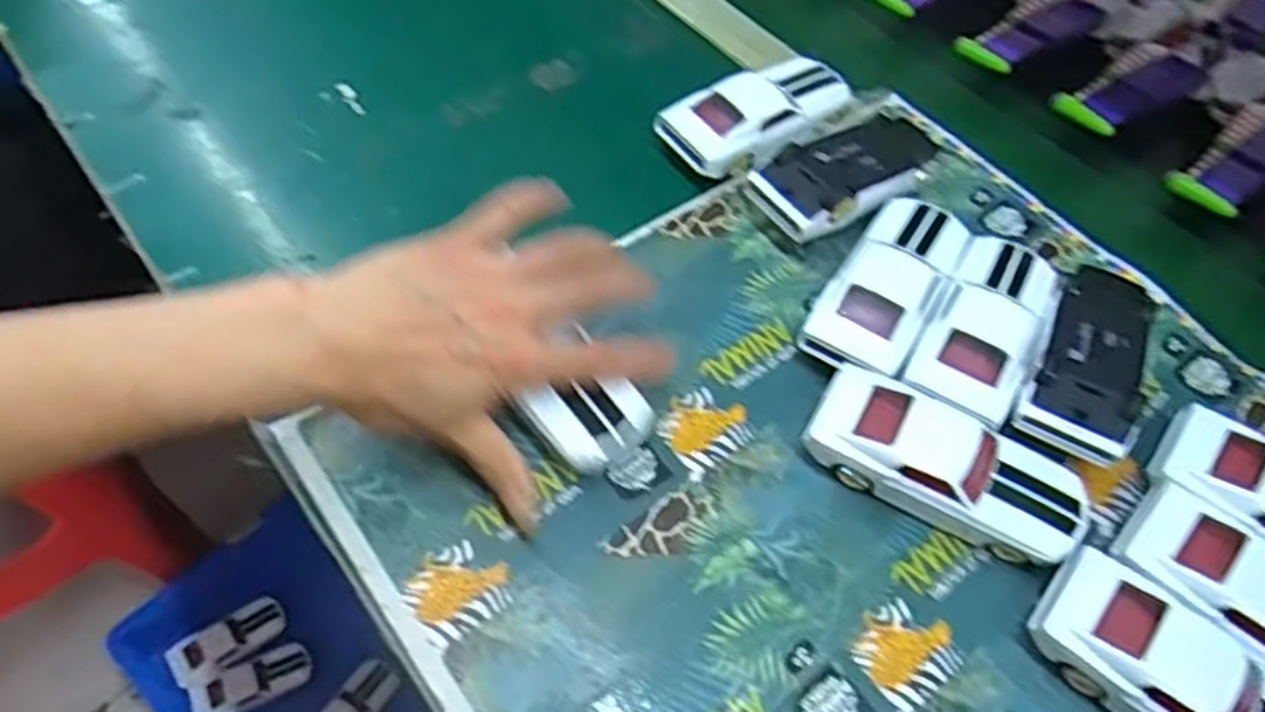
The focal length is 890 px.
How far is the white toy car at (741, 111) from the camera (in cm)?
56.6
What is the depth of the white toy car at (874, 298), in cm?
49.3
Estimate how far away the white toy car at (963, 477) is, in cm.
42.6
